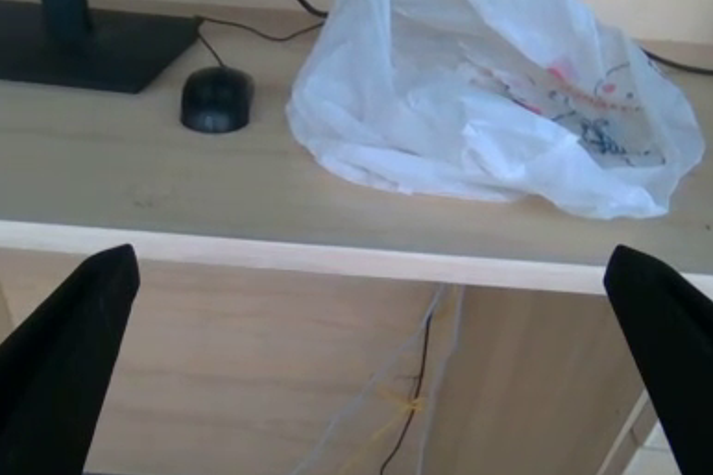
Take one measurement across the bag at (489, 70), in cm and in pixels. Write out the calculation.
True size ≈ 29.1 cm
Edge pixels: (315, 48), (683, 96)
Size in pixels = √((683 - 315)² + (96 - 48)²) = 371 px
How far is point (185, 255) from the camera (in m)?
0.340
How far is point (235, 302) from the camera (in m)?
0.987
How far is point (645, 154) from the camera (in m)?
0.421
